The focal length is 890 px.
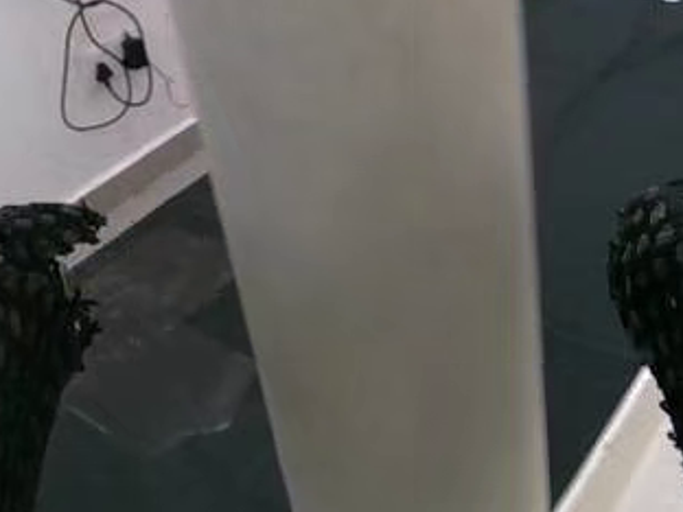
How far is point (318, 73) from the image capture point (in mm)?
78

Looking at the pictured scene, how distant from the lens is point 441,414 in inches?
3.87

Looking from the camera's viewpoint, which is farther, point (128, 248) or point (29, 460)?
point (128, 248)

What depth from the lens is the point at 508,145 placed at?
91 mm

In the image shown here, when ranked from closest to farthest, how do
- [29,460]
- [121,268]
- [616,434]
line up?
1. [29,460]
2. [616,434]
3. [121,268]

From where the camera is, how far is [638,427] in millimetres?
256

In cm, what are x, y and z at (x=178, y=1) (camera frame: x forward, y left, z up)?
(8.2, 1.6, 2.5)

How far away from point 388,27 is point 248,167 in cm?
2.0

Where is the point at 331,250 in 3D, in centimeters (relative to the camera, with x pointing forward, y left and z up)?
(8.7, 0.1, 0.1)

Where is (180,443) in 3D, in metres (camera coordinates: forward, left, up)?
(0.280, 0.051, -0.058)

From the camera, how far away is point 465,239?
0.292ft

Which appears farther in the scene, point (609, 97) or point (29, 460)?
point (609, 97)

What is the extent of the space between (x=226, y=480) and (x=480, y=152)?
20.2cm

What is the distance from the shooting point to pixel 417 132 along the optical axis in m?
0.081

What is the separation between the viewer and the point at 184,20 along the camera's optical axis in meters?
0.083

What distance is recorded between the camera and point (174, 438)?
0.282 metres

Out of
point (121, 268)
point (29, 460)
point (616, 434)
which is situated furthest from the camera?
point (121, 268)

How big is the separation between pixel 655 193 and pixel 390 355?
0.035 metres

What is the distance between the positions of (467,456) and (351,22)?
52 millimetres

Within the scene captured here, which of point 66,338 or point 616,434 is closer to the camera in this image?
point 66,338

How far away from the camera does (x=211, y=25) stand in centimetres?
8.0
